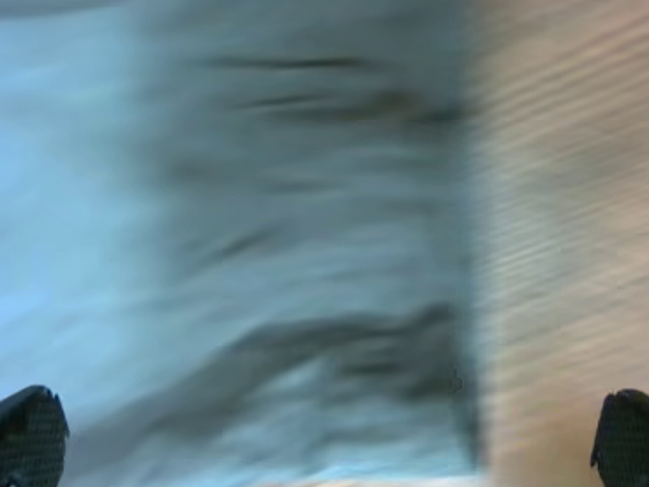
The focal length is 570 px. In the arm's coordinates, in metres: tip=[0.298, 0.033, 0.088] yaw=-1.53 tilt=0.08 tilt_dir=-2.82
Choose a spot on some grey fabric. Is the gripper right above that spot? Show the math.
Grey fabric: at (117, 97)
Going straight down, the gripper lands at: (324, 169)
Offset right in the picture ≈ -0.062 m
Offset up in the picture ≈ 0.024 m
Picture right, in the arm's axes = (cos(yaw), sin(yaw)) = (cos(-1.53), sin(-1.53)) = (0.041, -0.999)
Picture up, in the arm's axes = (-sin(yaw), cos(yaw)) = (0.999, 0.041)
Move = offset right * picture right + offset up * picture up = -0.062 * (0.041, -0.999) + 0.024 * (0.999, 0.041) = (0.021, 0.063) m
Goal = tip + move = (0.298, 0.033) + (0.021, 0.063) = (0.319, 0.096) m
Length of the move = sqrt(0.021^2 + 0.063^2) = 0.066 m
Lined up (within 0.02 m)? 0.066 >= 0.02, so no
